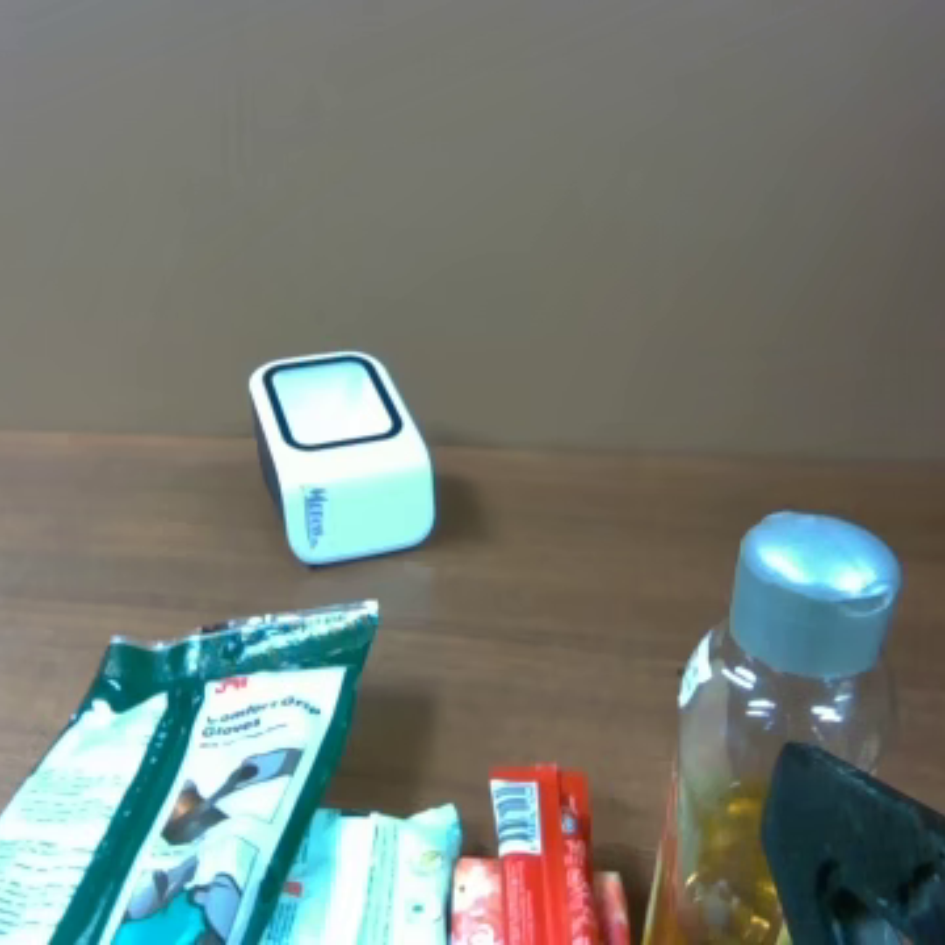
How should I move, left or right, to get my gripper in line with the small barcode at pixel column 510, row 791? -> right
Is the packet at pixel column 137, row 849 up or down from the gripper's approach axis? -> down
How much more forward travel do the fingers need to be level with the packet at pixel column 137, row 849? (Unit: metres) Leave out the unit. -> 0.140
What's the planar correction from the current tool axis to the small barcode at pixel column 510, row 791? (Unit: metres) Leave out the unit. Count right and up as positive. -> (0.053, -0.149)
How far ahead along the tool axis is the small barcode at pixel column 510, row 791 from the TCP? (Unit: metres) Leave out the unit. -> 0.147
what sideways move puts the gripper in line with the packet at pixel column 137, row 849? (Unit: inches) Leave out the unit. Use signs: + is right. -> -3.0
